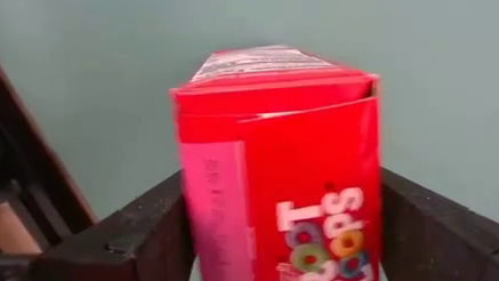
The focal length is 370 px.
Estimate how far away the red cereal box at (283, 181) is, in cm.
7.6
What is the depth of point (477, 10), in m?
0.19
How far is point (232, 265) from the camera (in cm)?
7.8
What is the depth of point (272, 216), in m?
0.07
